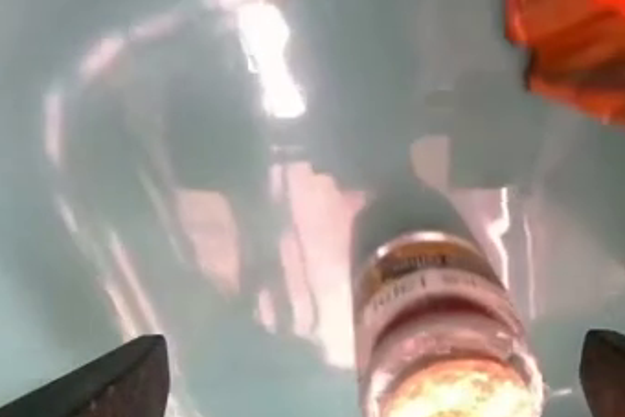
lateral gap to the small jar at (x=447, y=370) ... Right by 12 millimetres
